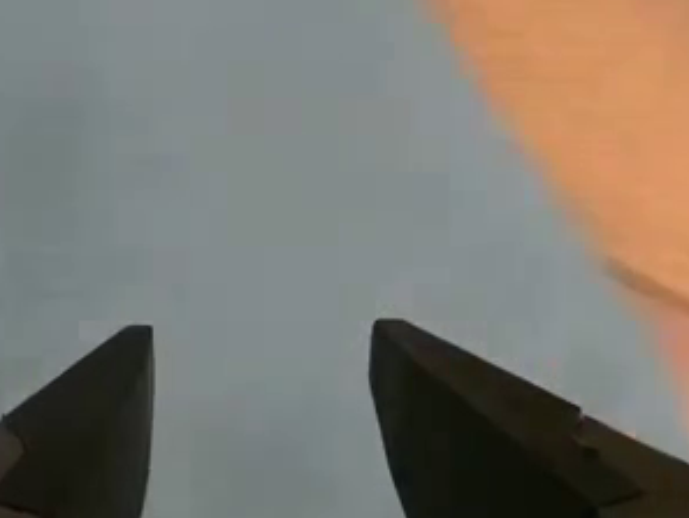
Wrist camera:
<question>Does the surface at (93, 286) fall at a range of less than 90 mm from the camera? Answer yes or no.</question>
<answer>No.</answer>
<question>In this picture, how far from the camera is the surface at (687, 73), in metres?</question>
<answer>About 0.187 m from the camera.</answer>
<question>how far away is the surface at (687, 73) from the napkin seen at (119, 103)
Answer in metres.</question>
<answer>Straight line: 0.129 m.</answer>
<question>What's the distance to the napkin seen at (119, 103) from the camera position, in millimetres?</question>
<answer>Its depth is about 139 mm.</answer>
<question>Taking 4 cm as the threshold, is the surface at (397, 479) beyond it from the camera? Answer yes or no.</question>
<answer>Yes.</answer>
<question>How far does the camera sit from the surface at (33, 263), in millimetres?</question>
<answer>It's about 133 mm away.</answer>
